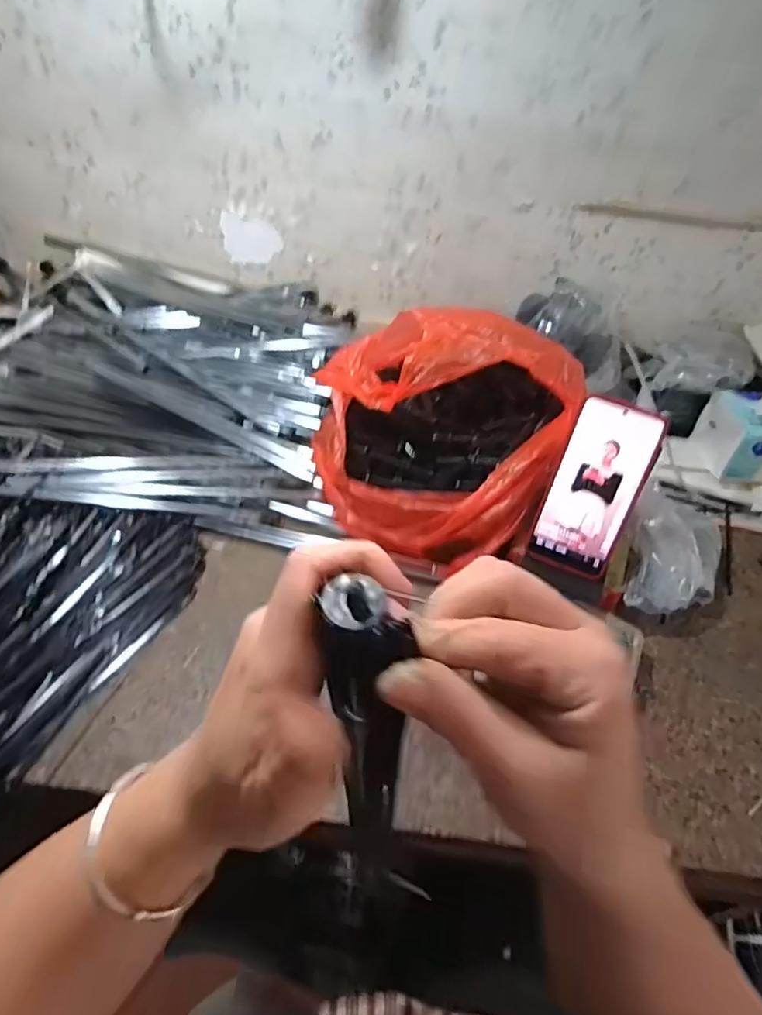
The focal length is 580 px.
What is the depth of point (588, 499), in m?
0.535
